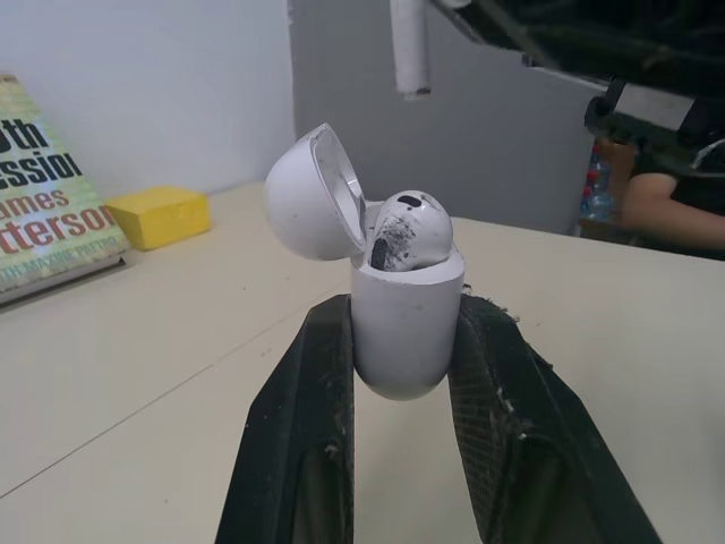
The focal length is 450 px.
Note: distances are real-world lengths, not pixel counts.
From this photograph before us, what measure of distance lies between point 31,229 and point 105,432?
281 mm

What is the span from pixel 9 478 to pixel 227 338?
0.512ft

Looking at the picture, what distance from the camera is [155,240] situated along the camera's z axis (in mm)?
538

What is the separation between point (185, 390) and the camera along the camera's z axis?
0.986ft

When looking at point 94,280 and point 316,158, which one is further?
point 94,280

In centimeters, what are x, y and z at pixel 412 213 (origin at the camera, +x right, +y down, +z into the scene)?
(0.8, -1.0, 7.4)

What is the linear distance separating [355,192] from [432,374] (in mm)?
37

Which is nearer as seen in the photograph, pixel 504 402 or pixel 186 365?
pixel 504 402

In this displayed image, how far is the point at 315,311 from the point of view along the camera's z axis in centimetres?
8.6

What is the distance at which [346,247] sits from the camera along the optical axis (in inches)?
2.87

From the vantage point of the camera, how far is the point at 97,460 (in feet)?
0.81

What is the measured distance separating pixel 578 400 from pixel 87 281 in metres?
0.52

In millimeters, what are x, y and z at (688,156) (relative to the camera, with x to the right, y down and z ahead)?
(74, -26, 101)

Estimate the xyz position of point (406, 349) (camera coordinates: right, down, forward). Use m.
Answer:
(0.007, 0.014, 0.078)

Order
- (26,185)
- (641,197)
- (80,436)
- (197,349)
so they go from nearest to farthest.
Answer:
(80,436) < (197,349) < (26,185) < (641,197)

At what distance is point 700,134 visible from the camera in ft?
0.31

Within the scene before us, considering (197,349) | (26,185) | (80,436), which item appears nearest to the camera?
(80,436)

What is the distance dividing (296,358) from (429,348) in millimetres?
24

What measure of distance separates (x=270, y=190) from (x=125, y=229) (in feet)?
1.79

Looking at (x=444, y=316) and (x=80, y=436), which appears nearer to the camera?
(x=444, y=316)

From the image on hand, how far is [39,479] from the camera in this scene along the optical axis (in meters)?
0.24

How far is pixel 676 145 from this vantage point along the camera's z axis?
0.10 metres

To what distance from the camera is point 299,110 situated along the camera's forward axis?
2.736ft
